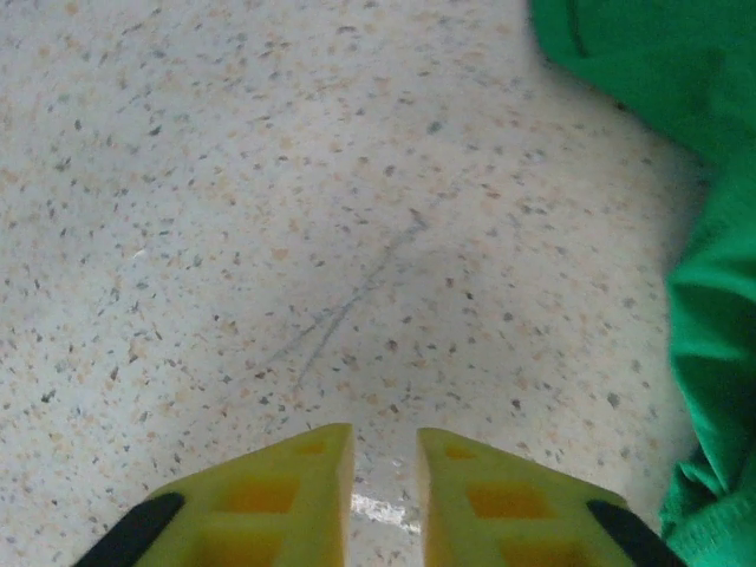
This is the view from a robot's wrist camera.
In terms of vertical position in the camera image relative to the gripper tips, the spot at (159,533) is further down.
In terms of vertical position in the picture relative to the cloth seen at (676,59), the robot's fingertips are further down.
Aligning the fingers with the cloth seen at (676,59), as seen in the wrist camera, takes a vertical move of 7.1 cm up.
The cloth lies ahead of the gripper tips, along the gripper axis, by 7.7 cm.
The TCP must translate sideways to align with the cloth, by 8.1 cm right.
